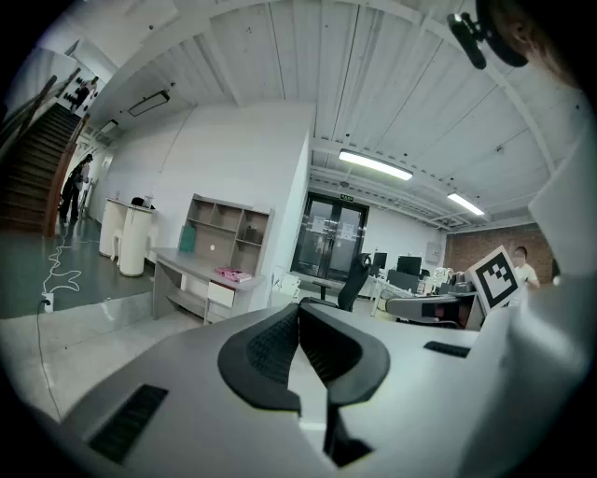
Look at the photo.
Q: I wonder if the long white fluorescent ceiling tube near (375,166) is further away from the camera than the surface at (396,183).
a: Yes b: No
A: b
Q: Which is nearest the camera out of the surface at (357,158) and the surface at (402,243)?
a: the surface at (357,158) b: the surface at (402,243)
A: a
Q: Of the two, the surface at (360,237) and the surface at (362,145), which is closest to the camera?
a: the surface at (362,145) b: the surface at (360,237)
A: a
